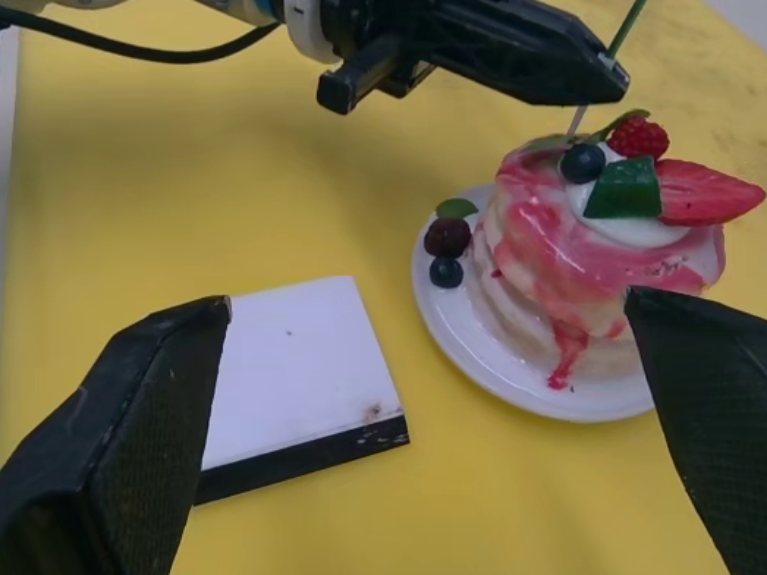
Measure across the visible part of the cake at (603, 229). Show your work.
True size: about 9.3 cm
Endpoints: (521, 355), (666, 135)
Size in the image = sqrt((666 - 521)^2 + (355 - 135)^2) = 263 px
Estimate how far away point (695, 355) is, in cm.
8.1
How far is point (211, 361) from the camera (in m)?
0.094
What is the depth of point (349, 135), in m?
0.313
